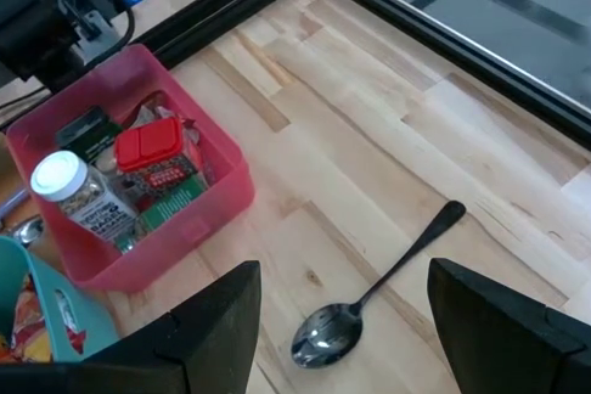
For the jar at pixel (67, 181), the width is 4.9cm.
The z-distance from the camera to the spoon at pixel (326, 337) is 32.4cm.
